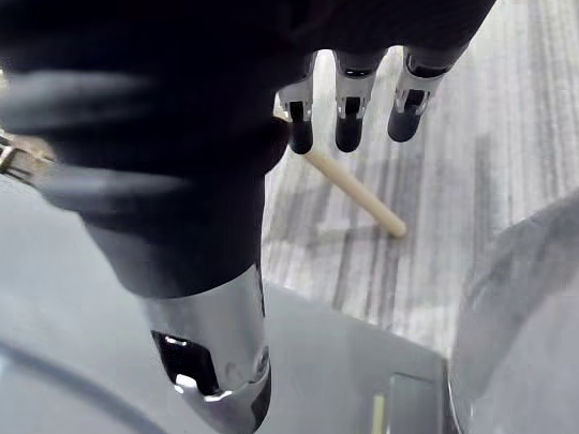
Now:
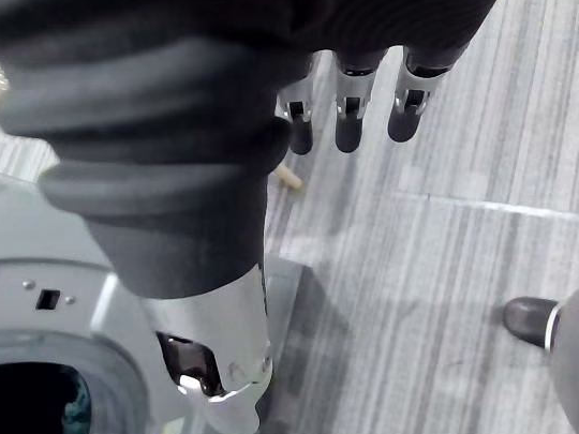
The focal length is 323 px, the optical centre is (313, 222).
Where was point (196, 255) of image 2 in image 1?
on the gripper
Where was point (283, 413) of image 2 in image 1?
out of view
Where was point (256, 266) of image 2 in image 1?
on the gripper
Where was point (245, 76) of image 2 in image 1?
on the gripper
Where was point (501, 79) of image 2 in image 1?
out of view
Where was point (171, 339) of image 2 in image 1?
on the gripper
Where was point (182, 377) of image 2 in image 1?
on the gripper
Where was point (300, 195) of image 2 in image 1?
[410, 243]
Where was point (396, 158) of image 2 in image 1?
[567, 147]
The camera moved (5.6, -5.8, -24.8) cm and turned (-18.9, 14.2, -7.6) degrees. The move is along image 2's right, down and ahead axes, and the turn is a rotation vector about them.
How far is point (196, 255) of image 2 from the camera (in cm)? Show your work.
Match in image 1: it moves with the camera, so can't triangulate
Estimated depth ≈ 5.8 cm
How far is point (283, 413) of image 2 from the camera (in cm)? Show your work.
Match in image 1: out of view, so can't triangulate
Estimated depth ≈ 62.7 cm
